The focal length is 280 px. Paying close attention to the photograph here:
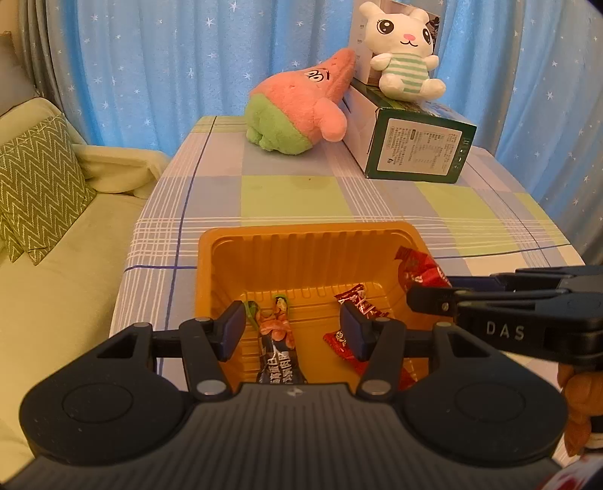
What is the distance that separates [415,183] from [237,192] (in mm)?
306

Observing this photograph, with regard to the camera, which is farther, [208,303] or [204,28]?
[204,28]

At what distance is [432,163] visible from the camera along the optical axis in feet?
1.461

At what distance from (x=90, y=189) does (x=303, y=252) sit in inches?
38.66

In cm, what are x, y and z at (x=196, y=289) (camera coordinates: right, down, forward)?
(-7.4, 3.9, 20.2)

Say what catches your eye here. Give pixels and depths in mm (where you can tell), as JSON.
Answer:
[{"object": "orange plastic tray", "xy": [264, 256], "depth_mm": 261}, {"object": "white bunny plush", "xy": [405, 53], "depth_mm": 345}, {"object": "dark sausage snack packet", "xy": [277, 351], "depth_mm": 209}, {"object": "red candy packet", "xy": [418, 270], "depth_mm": 190}, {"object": "green carton", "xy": [415, 147], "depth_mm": 419}, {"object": "zigzag cushion", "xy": [38, 189]}]

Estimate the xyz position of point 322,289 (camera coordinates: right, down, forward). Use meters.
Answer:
(0.030, 0.053, 0.292)

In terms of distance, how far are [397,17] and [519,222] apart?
439mm

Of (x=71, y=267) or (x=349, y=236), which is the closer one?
(x=349, y=236)

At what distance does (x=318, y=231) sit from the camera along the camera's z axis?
0.259m

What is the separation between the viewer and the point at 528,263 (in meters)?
0.349

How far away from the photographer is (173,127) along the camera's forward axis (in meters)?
0.889

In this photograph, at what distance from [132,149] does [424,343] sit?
3.338 ft

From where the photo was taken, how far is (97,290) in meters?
0.617

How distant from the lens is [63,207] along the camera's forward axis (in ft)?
2.358

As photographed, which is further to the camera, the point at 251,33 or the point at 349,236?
the point at 251,33

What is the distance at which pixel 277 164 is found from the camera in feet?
1.489

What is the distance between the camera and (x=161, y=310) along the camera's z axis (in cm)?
25.4
